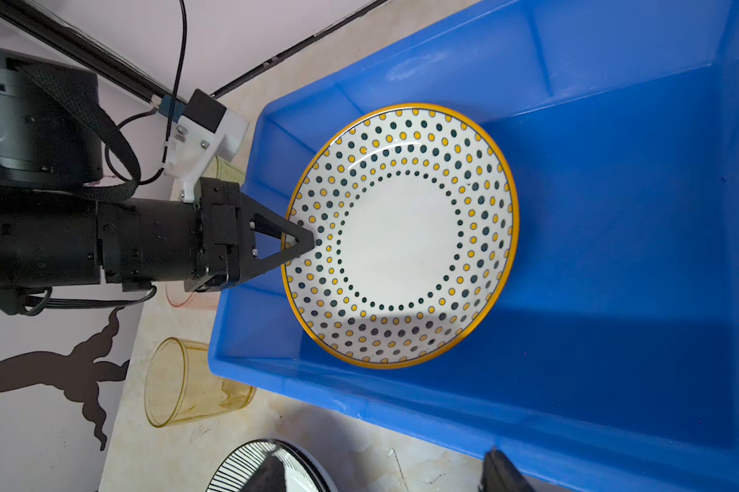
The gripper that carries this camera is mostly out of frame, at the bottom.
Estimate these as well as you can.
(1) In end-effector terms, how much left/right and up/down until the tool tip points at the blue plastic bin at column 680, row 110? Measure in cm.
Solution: 19.3 cm right and 7.7 cm up to line up with the blue plastic bin.
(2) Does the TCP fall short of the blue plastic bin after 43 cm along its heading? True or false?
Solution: false
